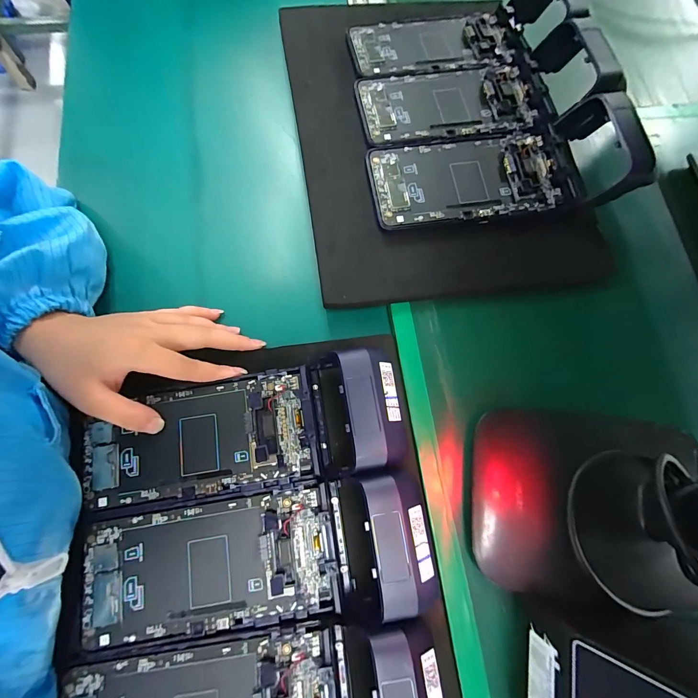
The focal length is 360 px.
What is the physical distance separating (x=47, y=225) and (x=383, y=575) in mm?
330

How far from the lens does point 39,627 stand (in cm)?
18.7

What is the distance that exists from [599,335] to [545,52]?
0.273 m

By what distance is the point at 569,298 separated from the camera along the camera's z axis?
0.304 m

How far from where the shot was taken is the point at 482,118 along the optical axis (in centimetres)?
32.6

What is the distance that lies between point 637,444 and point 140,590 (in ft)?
1.133

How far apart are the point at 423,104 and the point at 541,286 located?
0.644 feet

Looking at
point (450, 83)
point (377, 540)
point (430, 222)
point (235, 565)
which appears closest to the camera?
point (377, 540)

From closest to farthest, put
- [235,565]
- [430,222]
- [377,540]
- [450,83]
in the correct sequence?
[377,540] → [235,565] → [430,222] → [450,83]

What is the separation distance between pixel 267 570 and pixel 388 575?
0.082 m

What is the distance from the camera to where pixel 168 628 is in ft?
0.739

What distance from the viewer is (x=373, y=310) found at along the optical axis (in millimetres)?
314

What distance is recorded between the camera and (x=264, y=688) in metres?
0.212

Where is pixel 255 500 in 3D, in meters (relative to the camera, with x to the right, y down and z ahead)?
(-0.064, 0.104, 0.246)

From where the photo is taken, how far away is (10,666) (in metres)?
0.181

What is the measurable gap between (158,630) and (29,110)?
1.706 meters

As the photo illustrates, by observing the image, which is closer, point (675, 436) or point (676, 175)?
point (675, 436)

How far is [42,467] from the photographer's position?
7.86 inches

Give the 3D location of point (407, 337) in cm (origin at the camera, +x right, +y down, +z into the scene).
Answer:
(4.8, -0.9, 29.2)

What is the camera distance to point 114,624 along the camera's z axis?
0.735 ft

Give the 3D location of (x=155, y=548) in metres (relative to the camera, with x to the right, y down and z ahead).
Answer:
(-0.128, 0.132, 0.237)

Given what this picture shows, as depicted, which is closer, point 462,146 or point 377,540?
point 377,540
